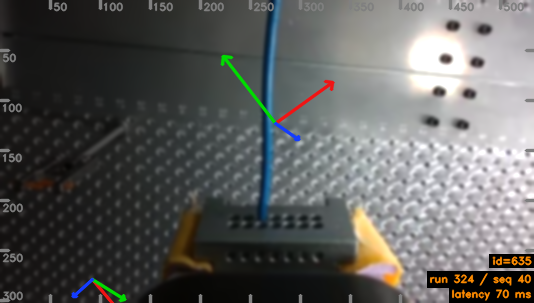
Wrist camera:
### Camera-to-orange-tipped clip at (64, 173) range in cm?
31.9 centimeters

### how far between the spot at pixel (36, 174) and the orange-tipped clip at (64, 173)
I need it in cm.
2.2 centimeters

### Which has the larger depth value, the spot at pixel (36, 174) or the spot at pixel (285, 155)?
the spot at pixel (285, 155)

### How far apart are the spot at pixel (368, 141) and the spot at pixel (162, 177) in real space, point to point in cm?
21.3 centimeters

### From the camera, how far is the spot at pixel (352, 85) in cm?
43.3 centimeters

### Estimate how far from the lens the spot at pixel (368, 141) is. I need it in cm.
45.1 centimeters

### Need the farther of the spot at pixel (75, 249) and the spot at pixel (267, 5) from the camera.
the spot at pixel (75, 249)

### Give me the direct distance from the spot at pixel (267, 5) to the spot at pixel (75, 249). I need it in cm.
32.3 centimeters

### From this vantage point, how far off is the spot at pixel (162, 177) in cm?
45.9 centimeters

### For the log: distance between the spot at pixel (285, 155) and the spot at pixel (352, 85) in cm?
9.5 centimeters

